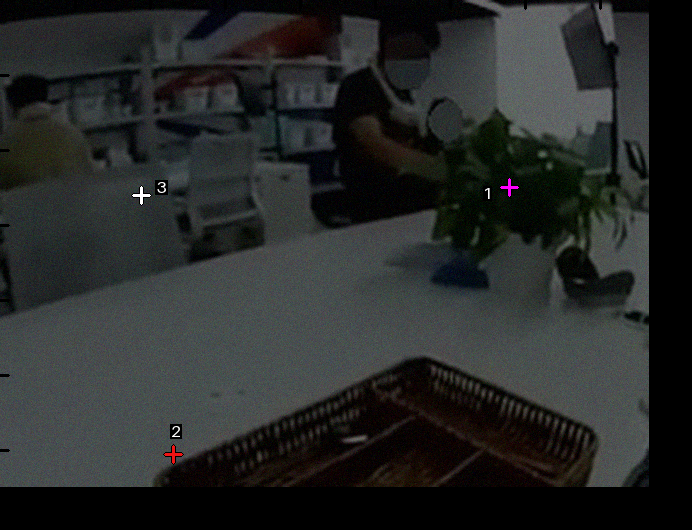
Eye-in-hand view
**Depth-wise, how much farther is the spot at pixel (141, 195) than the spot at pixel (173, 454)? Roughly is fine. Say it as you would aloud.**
seven hundred eighty-two millimetres

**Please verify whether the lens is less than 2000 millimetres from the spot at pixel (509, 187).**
yes

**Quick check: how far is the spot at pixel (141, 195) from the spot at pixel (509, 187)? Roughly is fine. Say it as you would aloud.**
nine hundred fourteen millimetres

